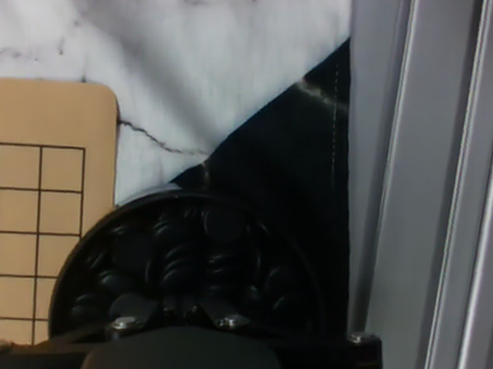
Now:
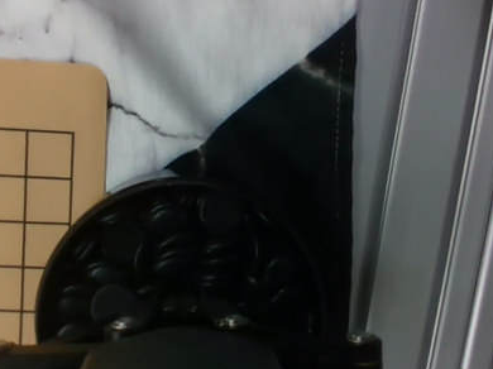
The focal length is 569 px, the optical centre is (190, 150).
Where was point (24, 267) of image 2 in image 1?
[37, 276]
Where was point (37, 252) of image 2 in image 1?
[49, 262]
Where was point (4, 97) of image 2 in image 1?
[20, 115]
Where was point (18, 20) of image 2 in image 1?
[34, 43]
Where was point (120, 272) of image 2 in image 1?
[129, 280]
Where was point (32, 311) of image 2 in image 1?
[45, 319]
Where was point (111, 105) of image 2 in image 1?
[120, 122]
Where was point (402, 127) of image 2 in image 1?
[396, 143]
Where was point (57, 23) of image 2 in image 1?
[70, 45]
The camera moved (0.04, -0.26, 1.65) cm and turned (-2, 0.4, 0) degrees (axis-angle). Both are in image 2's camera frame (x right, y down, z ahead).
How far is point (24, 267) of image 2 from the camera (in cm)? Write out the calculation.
In image 1: (37, 276)
Lens distortion: small
With the camera's turn undone = (37, 276) rotated by (2, -0.4, 0) degrees = (34, 256)
Parallax in y = 256 - 267 = -11 px
Pixels from centre = 256 - 150 = 106 px
Depth = (focal length * move down - pixels from centre * move ahead) / parallax = (569 * (-0.26) - 106 * 1.65) / (-11) = (-147.94 - 174.9) / (-11) = -322.84 / (-11) = 29.3 cm
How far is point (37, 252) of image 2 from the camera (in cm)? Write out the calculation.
In image 1: (49, 262)
Lens distortion: small
With the camera's turn undone = (49, 262) rotated by (2, -0.4, 0) degrees = (46, 242)
Parallax in y = 242 - 252 = -10 px
Pixels from centre = 242 - 150 = 92 px
Depth = (focal length * move down - pixels from centre * move ahead) / parallax = (569 * (-0.26) - 92 * 1.65) / (-10) = (-147.94 - 151.8) / (-10) = -299.74 / (-10) = 30.0 cm
